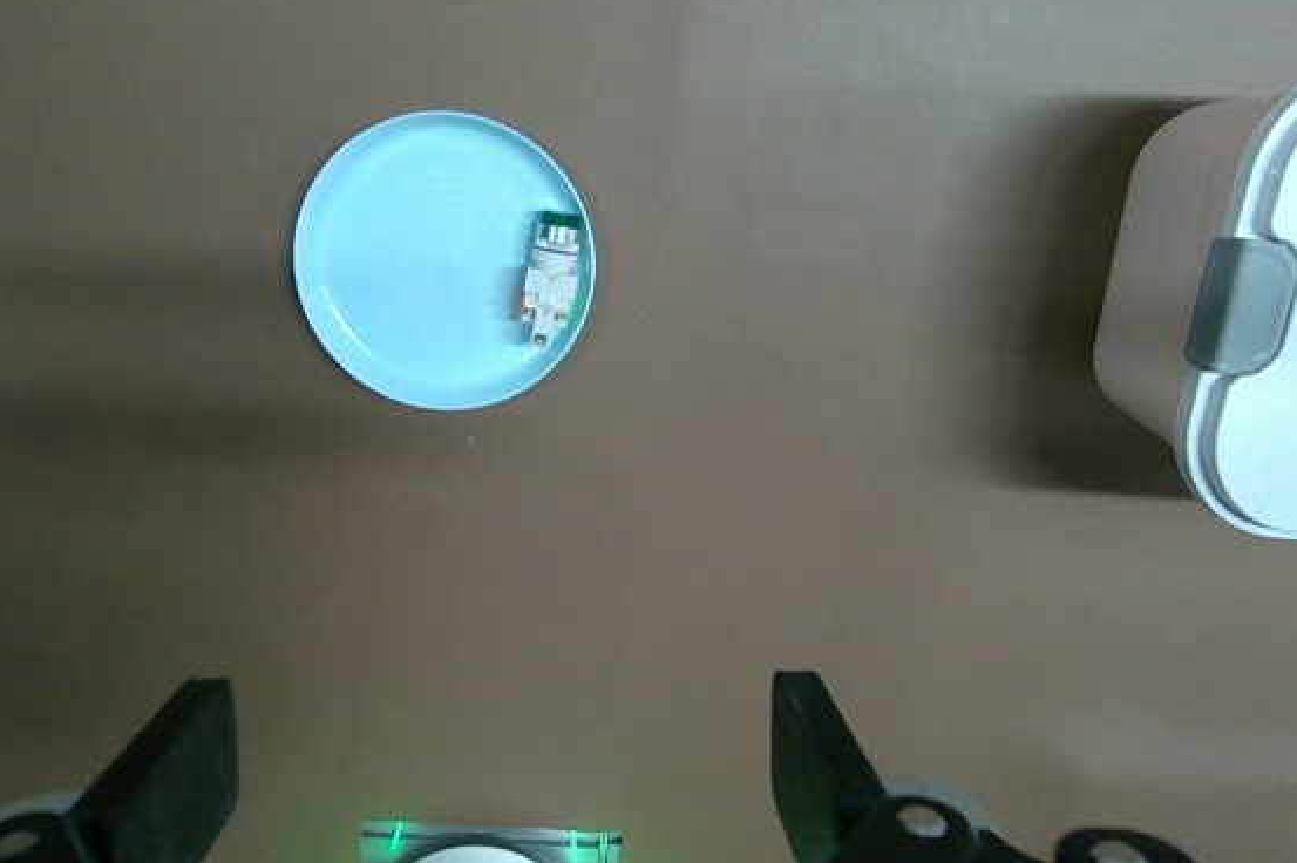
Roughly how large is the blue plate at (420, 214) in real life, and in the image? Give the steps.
True size ≈ 18.5 cm
Edges: (294, 260), (594, 260)
Size in pixels = 594 - 294 = 300 px
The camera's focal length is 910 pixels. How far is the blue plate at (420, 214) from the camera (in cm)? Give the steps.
Distance = focal length * true size / size in pixels = 910 * 18.5 / 300 = 56.1 cm
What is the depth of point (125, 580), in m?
0.630
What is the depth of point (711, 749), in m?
0.663
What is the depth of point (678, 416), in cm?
59.9
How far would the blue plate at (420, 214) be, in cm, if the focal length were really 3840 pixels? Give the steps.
Distance = focal length * true size / size in pixels = 3840 * 18.5 / 300 = 236.8 cm
